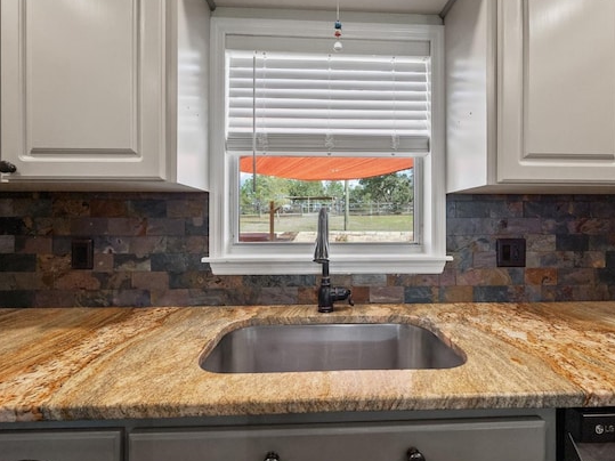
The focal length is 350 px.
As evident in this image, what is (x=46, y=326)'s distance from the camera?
3.81 feet

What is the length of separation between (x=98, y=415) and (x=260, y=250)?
0.88m

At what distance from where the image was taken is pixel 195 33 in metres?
1.20

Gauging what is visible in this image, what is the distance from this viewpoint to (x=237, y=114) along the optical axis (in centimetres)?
142

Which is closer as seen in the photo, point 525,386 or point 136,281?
point 525,386

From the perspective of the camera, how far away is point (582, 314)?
1.19m

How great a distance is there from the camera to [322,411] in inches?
26.7

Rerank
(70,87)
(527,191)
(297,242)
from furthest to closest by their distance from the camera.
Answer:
1. (297,242)
2. (527,191)
3. (70,87)

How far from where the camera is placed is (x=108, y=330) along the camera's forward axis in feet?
3.66

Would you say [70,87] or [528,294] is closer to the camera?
[70,87]

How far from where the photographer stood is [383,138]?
142 centimetres

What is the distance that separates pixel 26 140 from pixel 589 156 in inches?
66.1

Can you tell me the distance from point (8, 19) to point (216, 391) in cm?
117

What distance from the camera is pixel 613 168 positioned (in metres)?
1.03

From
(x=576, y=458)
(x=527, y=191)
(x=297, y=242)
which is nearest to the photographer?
(x=576, y=458)

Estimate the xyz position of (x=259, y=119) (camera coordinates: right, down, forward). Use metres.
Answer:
(-0.19, -0.46, 1.42)

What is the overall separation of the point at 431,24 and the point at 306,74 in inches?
21.7

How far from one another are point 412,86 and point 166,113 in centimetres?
97

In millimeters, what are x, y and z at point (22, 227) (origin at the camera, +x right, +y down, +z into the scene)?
(-1086, -12, 1383)

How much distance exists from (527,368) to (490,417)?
0.16m

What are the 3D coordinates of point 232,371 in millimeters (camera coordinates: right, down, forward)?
(-253, 478, 1194)

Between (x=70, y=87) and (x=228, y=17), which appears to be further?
(x=228, y=17)

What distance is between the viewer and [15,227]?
1382mm
